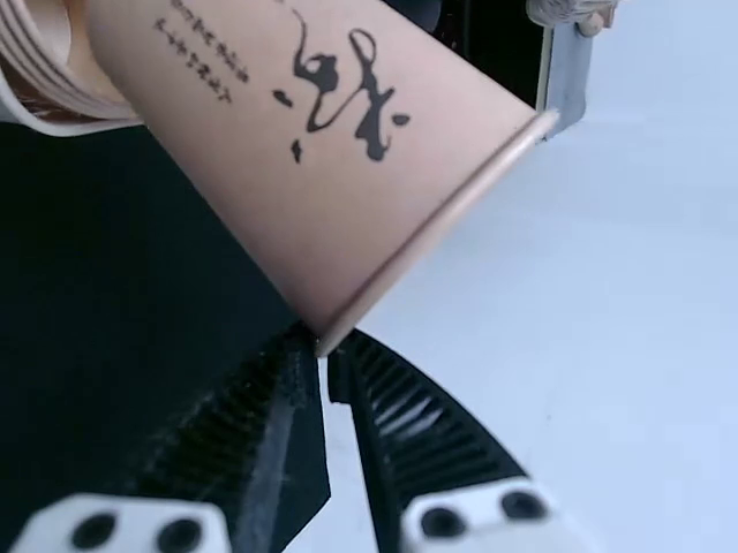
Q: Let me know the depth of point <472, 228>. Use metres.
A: 1.181
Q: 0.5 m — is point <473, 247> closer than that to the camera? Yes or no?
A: No.
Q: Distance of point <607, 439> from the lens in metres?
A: 0.734
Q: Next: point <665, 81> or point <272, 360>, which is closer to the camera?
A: point <272, 360>
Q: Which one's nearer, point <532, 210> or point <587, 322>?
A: point <587, 322>
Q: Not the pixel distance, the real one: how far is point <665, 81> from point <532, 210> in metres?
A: 0.430
